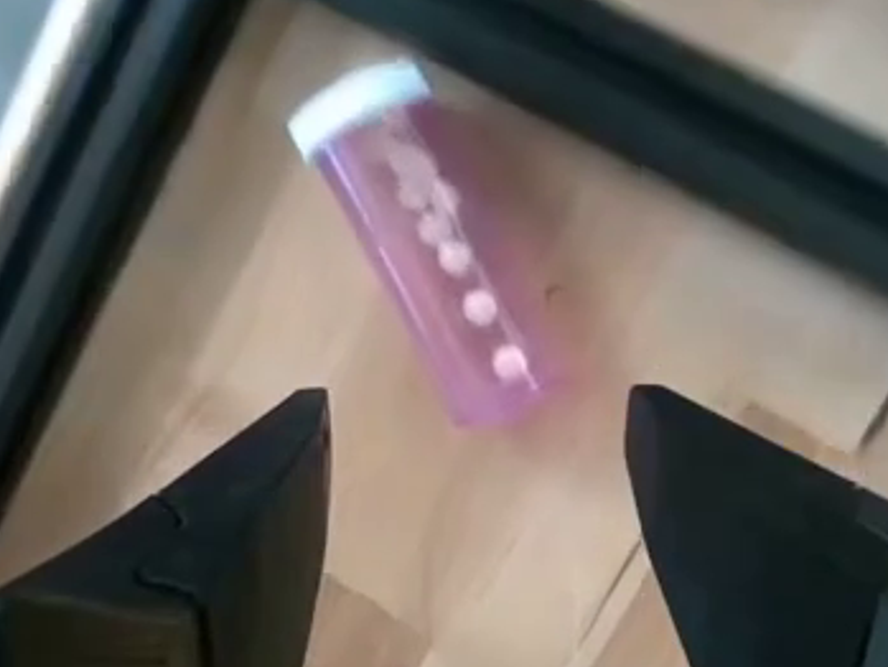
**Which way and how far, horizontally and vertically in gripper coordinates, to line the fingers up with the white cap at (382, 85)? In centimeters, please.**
1.6 centimeters to the left; 3.6 centimeters up

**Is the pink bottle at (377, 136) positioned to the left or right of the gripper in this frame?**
left

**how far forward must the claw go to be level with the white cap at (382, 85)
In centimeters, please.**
5.1 centimeters

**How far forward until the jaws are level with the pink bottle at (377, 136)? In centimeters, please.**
6.2 centimeters

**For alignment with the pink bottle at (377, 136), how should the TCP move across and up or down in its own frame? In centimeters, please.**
1.7 centimeters to the left; 2.5 centimeters up

